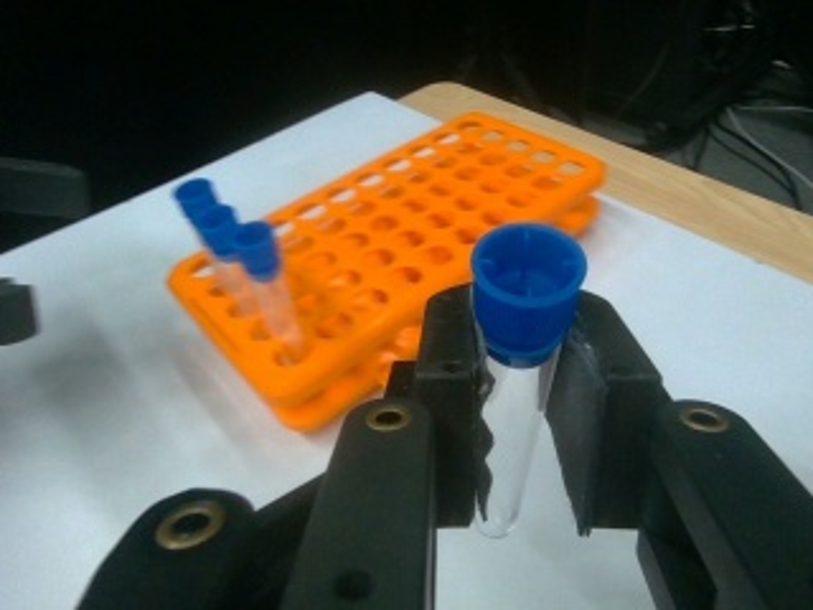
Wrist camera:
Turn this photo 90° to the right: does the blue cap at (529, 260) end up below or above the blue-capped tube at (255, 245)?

Below

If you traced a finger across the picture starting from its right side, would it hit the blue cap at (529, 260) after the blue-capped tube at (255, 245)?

No

